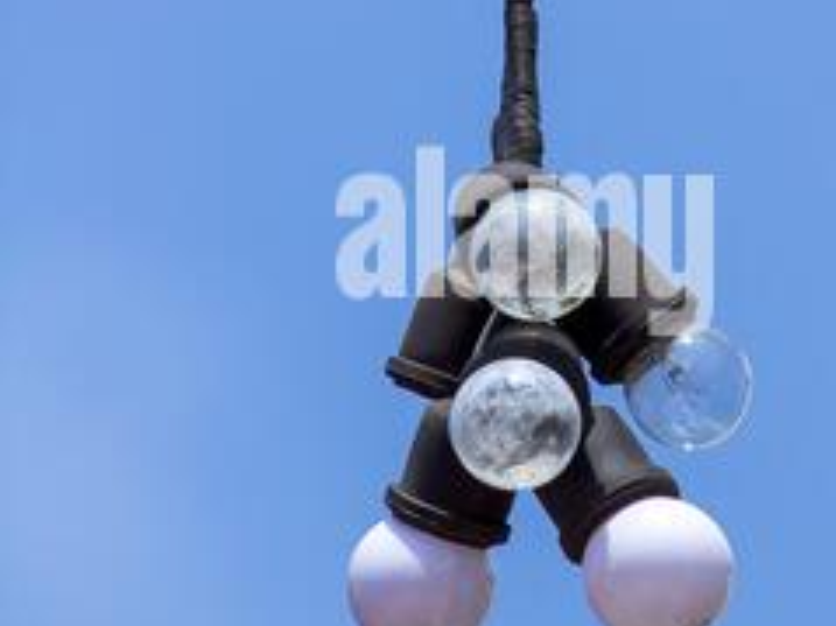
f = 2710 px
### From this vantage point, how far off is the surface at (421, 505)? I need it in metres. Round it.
0.83 metres

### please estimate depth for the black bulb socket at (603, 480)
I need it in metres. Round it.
0.82 metres

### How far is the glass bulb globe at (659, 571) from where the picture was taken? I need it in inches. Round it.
31 inches

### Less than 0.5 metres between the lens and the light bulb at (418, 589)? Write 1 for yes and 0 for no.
0

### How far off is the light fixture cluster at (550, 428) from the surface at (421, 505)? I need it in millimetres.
71 millimetres

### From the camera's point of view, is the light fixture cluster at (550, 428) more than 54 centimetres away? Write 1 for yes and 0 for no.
1

